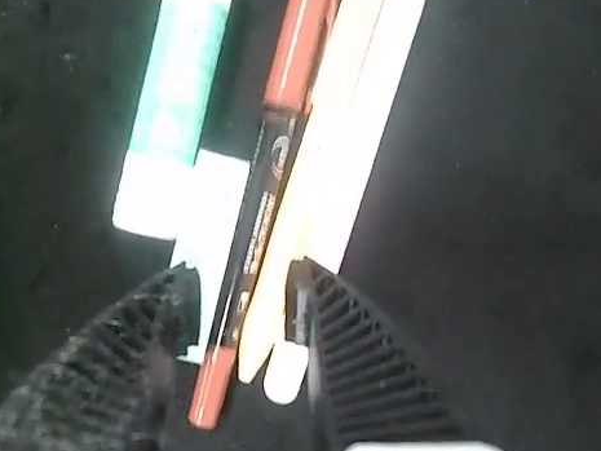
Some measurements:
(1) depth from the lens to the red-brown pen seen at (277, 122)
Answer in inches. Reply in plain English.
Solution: About 6.7 inches.
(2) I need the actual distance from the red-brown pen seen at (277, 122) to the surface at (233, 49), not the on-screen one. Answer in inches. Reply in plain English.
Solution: Roughly 1.2 inches.
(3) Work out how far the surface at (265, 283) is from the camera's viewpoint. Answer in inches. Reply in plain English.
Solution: 7.0 inches.
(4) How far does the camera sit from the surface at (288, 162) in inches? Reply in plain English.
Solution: It's about 6.8 inches away.
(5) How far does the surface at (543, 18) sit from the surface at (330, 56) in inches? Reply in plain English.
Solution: About 2.8 inches.
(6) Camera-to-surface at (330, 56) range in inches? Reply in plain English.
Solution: 6.8 inches or so.
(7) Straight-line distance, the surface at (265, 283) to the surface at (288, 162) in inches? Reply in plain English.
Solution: About 1.5 inches.
